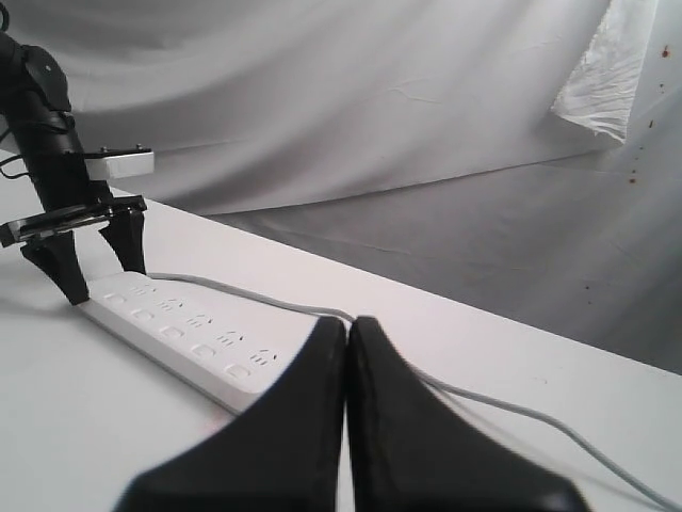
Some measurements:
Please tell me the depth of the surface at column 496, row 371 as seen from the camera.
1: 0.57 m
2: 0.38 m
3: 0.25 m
1
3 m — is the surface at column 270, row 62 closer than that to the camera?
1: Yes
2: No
1
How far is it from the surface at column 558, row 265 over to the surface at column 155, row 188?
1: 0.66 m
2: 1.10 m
2
